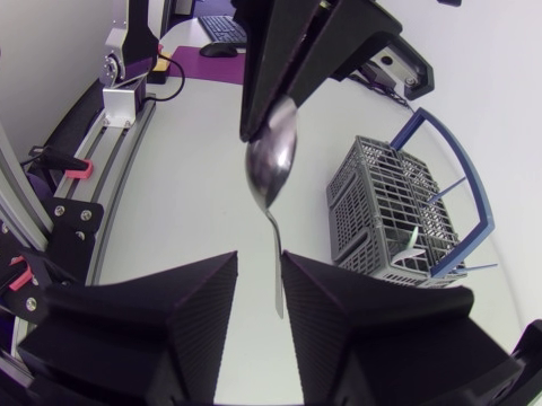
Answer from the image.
(1) Determine whether the cutlery basket at column 392, row 209 is located at a distance greater than 20cm from the camera.
Solution: Yes.
(2) Distance from the cutlery basket at column 392, row 209 to the spot at pixel column 298, row 76?
Solution: My estimate is 24.7cm.
(3) Would you say the spot at pixel column 417, row 125 sits under 20cm away from the camera?
Solution: No.
(4) Under 5cm from the camera, the spot at pixel column 298, row 76?
Solution: No.
(5) Would you say the spot at pixel column 352, row 345 or the spot at pixel column 273, row 292 is farther from the camera?
Solution: The spot at pixel column 273, row 292, I'd say.
(6) Is it the case that the spot at pixel column 430, row 191 lies farther from the camera than the spot at pixel column 72, row 60?
Solution: No.
(7) What's the distance from my viewpoint to the spot at pixel column 308, row 298?
Solution: I'd say 6.5cm.
(8) Estimate, in the real 3D scene, the distance from the spot at pixel column 273, row 292 to the spot at pixel column 72, row 60.
Solution: Looks like 208.9cm.
